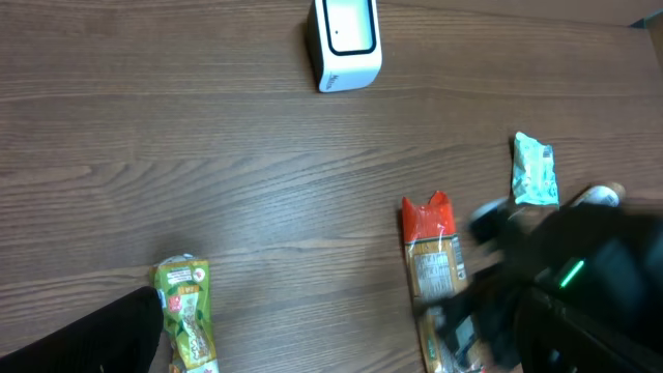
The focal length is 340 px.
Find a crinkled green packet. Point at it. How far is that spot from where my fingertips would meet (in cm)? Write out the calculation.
Where the fingertips would meet: at (329, 306), depth ≈ 9.5 cm
Crinkled green packet: at (535, 180), depth ≈ 56.2 cm
Forward = object depth − fingertip depth = 56.2 − 9.5 = 46.7 cm
Right of the fingertips ≈ 34.0 cm
Down from the fingertips ≈ -4.5 cm
Distance = √(forward² + right² + down²) = √(46.7² + 34.0² + (-4.5)²) = 57.9 cm
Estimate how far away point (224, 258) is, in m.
0.416
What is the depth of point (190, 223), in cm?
41.2
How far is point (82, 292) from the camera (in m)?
0.366
